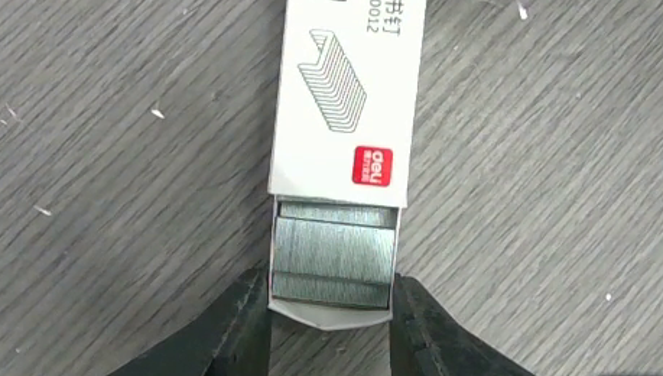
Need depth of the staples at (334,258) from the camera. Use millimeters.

It's roughly 135 mm from the lens.

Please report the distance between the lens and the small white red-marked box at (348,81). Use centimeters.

Its depth is about 13.6 cm.

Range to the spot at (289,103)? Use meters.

Somewhere near 0.136 m.

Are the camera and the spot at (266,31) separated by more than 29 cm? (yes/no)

no

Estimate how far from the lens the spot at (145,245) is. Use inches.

About 5.8 in.

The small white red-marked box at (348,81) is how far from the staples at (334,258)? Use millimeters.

About 38 mm apart.

